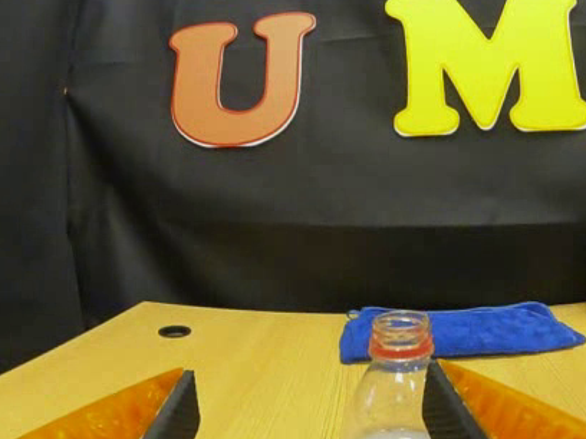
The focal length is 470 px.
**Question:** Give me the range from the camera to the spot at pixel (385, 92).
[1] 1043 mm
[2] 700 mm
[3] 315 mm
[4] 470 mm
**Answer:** 2

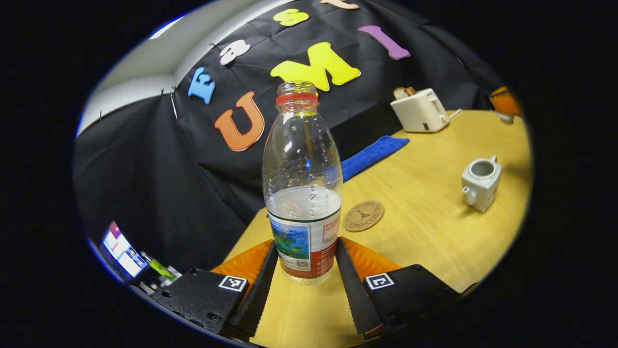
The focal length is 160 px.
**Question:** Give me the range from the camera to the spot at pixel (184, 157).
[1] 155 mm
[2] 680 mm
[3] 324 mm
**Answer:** 2

